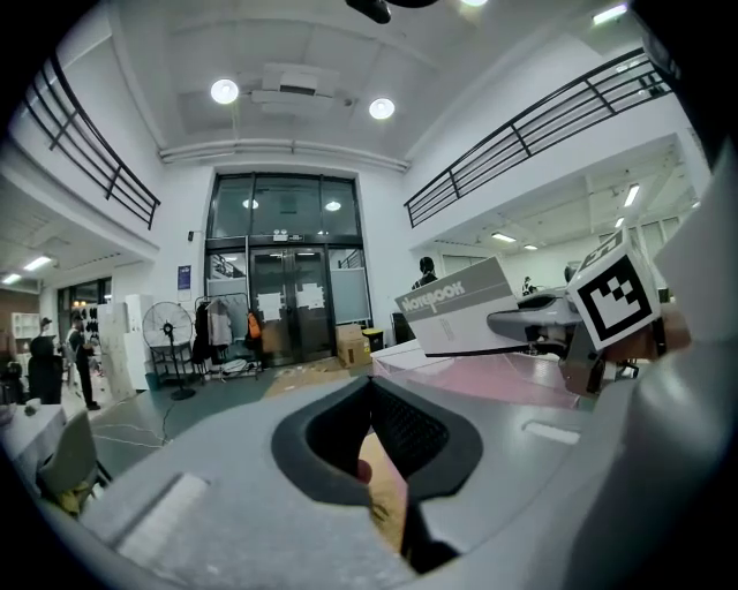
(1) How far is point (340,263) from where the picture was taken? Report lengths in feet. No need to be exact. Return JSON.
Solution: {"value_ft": 13}
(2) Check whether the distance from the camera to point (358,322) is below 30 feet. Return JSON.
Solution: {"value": true}
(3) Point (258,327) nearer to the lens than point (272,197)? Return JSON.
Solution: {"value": true}
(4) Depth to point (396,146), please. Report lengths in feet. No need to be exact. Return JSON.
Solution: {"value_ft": 13}
